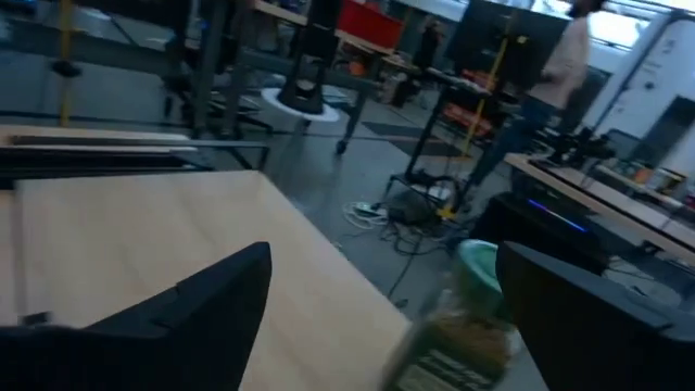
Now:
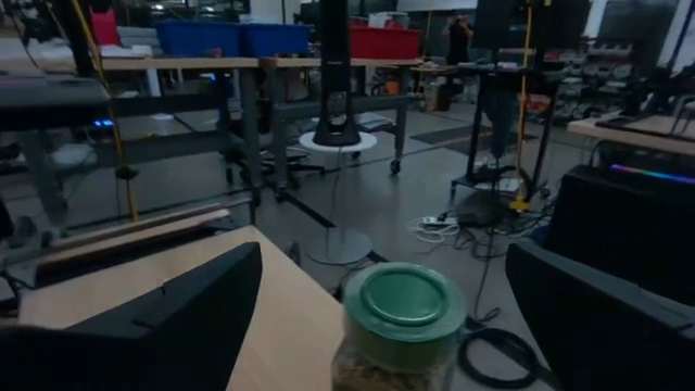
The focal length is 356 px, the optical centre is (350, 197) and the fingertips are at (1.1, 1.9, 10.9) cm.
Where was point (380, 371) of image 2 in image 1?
[478, 323]
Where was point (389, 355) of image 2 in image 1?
[491, 311]
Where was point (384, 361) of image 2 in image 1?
[486, 315]
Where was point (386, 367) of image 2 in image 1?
[488, 319]
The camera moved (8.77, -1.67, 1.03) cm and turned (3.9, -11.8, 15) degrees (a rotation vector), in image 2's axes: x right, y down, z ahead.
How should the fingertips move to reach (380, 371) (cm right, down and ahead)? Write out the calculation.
Same point in image 1: (478, 323)
Lens distortion: small
Without the rotation = (478, 323) rotated by (-3.9, 11.8, -15) degrees = (610, 314)
Parallax in x = 610 - 380 = 230 px
Pixels from centre = 610 - 350 = 260 px
Depth = (focal length · move right - pixels from centre · move ahead) / parallax = (356 · 8.77 - 260 · 1.03) / 230 = (3122.12 - 267.8) / 230 = 2854.32 / 230 = 12.4 cm
Right of the camera = (x - centre x) · depth / focal length = (380 - 350) · 12.4 / 356 = 1.0 cm
Down from the camera = (y - centre y) · depth / focal length = (371 - 197) · 12.4 / 356 = 6.1 cm
Offset = (right, down, depth) - fingertips = (1.0, 6.1, 12.4) - (1.1, 1.9, 10.9) = (-0.1, 4.2, 1.5) cm
If I closed now, would that point be between the fingertips? no
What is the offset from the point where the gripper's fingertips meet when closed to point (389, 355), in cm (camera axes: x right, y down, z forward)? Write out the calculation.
Same point in image 1: (491, 311)
Lens distortion: small
Without the rotation = (491, 311) rotated by (-3.9, 11.8, -15) degrees = (622, 297)
Parallax in x = 622 - 389 = 233 px
Pixels from centre = 622 - 350 = 272 px
Depth = (focal length · move right - pixels from centre · move ahead) / parallax = (356 · 8.77 - 272 · 1.03) / 233 = (3122.12 - 280.16) / 233 = 2841.96 / 233 = 12.2 cm
Right of the camera = (x - centre x) · depth / focal length = (389 - 350) · 12.2 / 356 = 1.3 cm
Down from the camera = (y - centre y) · depth / focal length = (355 - 197) · 12.2 / 356 = 5.4 cm
Offset = (right, down, depth) - fingertips = (1.3, 5.4, 12.2) - (1.1, 1.9, 10.9) = (0.2, 3.5, 1.3) cm
If I closed now, would that point be between the fingertips? no
